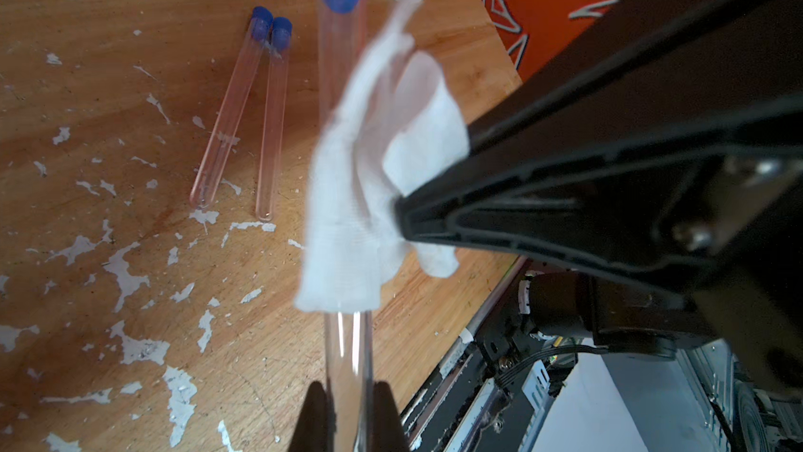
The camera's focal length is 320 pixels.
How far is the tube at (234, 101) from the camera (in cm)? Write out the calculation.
Actual size ~ 16.3 cm
Endpoints: (198, 208), (266, 9)
Apparent size = sqrt((266 - 198)**2 + (208 - 9)**2) = 210 px
Distance from the camera = focal length * actual size / apparent size = 320 * 16.3 / 210 = 24.8 cm
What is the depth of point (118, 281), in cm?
18.0
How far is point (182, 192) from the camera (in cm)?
20.7
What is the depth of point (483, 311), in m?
0.334
